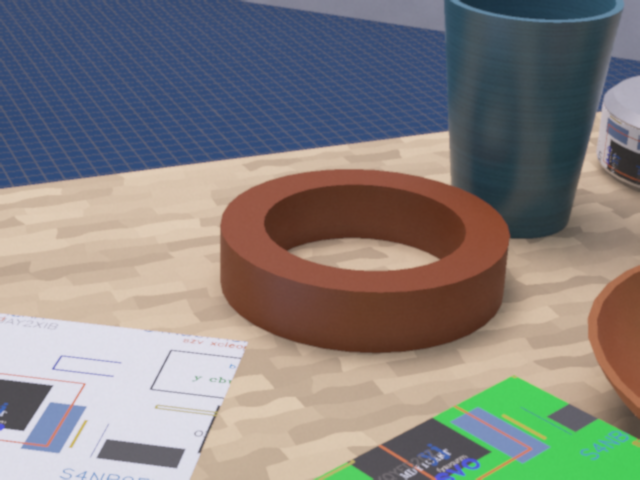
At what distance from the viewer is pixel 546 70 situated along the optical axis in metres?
0.521

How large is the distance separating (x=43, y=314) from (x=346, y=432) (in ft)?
0.421

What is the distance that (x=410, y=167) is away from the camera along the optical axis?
0.626 metres

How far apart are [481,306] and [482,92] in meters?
0.094

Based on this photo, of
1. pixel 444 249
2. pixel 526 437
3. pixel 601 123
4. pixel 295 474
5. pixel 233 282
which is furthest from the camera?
pixel 601 123

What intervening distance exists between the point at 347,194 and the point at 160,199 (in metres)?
0.088

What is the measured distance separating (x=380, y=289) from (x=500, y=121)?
0.352 ft

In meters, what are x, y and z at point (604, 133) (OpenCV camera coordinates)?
(0.130, -0.049, 0.621)

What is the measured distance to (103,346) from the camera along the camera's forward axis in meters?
0.470

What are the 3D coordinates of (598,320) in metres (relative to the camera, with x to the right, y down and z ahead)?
(0.090, 0.026, 0.438)

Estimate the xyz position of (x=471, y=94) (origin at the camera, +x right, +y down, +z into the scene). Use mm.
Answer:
(60, -57, 538)

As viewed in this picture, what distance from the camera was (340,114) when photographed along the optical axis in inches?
106.87

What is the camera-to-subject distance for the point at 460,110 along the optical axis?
547mm

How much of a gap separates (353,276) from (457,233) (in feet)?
0.224

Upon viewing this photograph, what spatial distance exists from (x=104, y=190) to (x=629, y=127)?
232mm

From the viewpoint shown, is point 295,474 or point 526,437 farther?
point 295,474

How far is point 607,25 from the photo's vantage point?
522mm

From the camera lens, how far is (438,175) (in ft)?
2.031

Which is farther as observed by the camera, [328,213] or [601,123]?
[601,123]

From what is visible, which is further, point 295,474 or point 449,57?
point 449,57

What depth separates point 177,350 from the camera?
0.469 metres

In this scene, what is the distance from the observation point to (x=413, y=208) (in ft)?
1.782

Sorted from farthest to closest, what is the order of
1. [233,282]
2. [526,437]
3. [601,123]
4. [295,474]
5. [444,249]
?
[601,123]
[444,249]
[233,282]
[295,474]
[526,437]
